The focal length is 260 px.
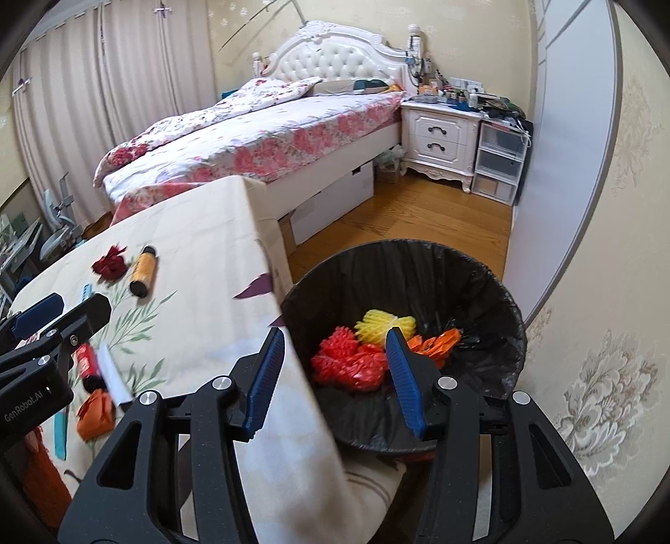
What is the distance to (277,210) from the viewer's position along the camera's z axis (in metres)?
0.973

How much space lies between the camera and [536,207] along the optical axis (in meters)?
0.683

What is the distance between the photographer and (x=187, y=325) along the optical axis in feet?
0.605

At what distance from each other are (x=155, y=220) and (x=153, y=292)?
18.6 cm

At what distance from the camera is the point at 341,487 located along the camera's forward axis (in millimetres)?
100

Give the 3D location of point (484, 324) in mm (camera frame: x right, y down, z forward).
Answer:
(187, 68, 284)

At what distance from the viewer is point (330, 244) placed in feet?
4.107

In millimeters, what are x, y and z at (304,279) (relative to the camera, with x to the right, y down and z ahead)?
(-40, 11, 318)

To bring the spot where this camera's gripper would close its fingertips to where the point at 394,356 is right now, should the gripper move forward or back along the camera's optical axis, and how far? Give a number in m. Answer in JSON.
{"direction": "back", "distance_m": 0.027}

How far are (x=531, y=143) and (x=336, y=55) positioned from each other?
1679 mm

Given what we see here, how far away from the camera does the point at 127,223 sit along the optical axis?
13.96 inches

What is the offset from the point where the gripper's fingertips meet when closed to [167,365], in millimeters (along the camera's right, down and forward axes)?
(-130, 36, 28)

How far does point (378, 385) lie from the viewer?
0.256 meters

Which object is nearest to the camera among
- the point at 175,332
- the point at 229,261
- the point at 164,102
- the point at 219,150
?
the point at 175,332

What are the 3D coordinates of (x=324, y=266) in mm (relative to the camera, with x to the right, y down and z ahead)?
(-15, -6, 337)

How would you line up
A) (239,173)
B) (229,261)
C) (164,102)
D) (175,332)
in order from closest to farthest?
(175,332) < (229,261) < (239,173) < (164,102)

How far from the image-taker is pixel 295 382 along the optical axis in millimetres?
148

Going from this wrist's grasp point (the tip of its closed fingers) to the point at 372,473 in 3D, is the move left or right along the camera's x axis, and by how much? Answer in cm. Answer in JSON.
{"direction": "right", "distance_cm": 2.9}

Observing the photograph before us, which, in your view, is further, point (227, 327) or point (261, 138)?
point (261, 138)

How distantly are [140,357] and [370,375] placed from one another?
0.227 metres

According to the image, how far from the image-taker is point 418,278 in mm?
340

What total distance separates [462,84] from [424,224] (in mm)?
1207

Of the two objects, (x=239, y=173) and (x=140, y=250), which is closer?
(x=140, y=250)

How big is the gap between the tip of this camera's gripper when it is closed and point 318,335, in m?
0.214

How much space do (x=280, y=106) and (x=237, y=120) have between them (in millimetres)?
350

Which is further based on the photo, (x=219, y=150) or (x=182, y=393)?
(x=219, y=150)

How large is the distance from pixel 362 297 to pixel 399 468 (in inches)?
9.02
